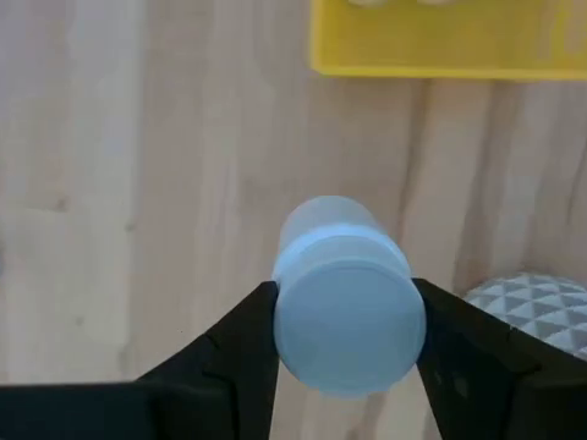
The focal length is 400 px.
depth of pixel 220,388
56 millimeters

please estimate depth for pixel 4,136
275 millimeters

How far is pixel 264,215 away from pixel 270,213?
5 millimeters

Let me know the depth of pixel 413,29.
255 millimeters

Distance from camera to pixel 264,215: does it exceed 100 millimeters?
Yes

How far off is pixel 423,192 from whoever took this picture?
274 millimeters

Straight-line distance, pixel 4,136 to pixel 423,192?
292 millimeters

